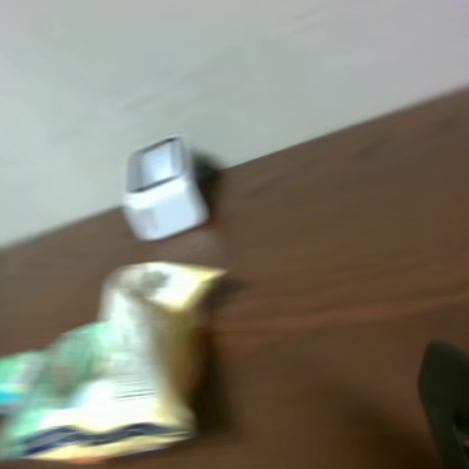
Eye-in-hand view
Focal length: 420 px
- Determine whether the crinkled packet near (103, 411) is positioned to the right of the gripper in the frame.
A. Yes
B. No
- B
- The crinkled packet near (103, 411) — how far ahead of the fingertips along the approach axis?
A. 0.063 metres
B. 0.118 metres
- B
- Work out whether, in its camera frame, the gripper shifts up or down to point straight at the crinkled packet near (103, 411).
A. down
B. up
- A
